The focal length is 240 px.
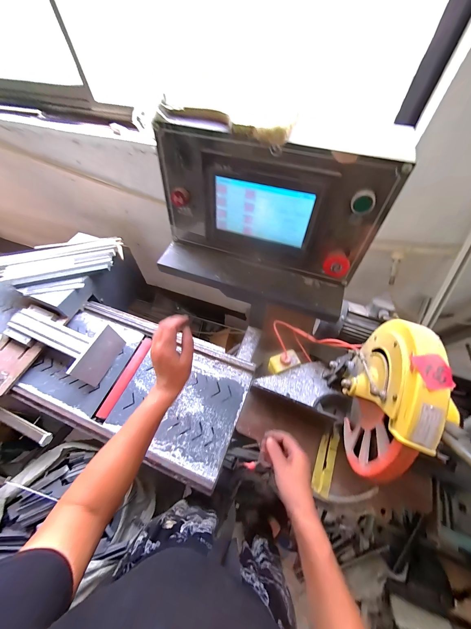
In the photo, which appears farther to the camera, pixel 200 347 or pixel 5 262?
pixel 5 262

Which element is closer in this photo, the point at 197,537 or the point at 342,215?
the point at 342,215

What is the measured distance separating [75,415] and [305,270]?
0.868 meters

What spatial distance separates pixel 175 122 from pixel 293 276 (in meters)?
0.306

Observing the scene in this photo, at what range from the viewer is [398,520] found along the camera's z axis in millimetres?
1127

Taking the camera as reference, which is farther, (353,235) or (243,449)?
(243,449)

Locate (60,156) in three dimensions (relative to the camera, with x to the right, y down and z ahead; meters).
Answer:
(-0.707, -0.638, 0.947)

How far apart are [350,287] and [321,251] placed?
2.415 feet

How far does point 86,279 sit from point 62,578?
0.928 meters

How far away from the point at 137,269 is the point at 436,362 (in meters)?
1.239

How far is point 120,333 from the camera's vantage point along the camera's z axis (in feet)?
3.106

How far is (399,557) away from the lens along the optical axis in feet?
3.484

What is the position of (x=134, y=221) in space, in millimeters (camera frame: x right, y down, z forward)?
(-511, -468, 1187)

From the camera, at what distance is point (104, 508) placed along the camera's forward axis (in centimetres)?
33.8

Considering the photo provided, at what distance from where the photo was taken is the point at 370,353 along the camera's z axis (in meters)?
0.559

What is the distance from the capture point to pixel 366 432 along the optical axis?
486 mm

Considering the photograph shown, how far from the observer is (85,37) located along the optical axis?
2.350 feet

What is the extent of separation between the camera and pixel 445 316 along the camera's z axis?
0.916 meters

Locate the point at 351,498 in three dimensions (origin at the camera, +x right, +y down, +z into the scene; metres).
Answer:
(0.320, 0.509, 0.651)

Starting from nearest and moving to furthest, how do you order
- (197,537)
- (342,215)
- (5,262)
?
(342,215)
(197,537)
(5,262)

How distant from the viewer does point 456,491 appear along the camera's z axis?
47.19 inches

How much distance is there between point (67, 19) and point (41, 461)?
1337mm

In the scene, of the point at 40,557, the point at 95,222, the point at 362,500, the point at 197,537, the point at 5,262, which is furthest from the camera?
the point at 95,222
